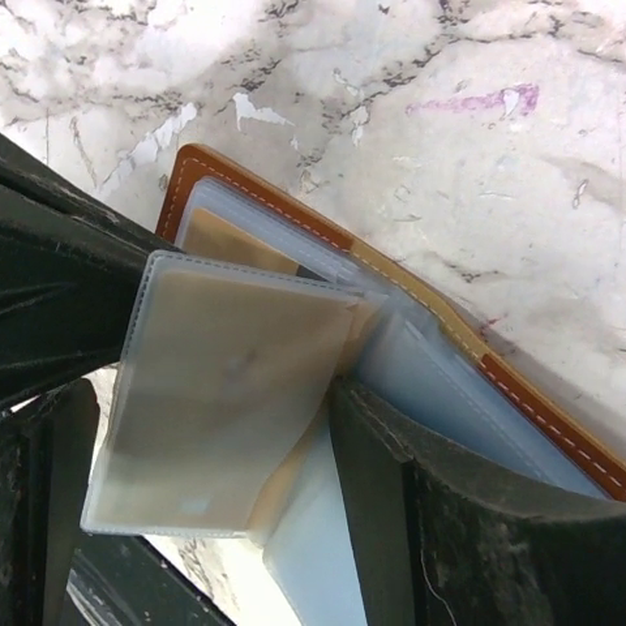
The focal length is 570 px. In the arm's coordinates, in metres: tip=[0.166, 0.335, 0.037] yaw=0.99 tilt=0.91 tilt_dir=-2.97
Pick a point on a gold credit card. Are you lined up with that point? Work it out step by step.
Gold credit card: at (249, 339)
Where the gripper would land if lowered straight down: (211, 388)
Gap right in the image ≈ 0.019 m
Gap up in the image ≈ 0.018 m
Image right, in the arm's axes = (cos(yaw), sin(yaw)) = (cos(0.99), sin(0.99)) = (0.549, 0.836)
Image up, in the arm's axes = (-sin(yaw), cos(yaw)) = (-0.836, 0.549)
Move = gap right · image right + gap up · image up = 0.019 · (0.549, 0.836) + 0.018 · (-0.836, 0.549) = (-0.005, 0.026) m
Target = tip + move = (0.166, 0.335) + (-0.005, 0.026) = (0.161, 0.361) m
Length of the move = √((-0.005)² + 0.026²) = 0.026 m
Lined up (within 0.02 m)? 0.026 ≥ 0.02, so no
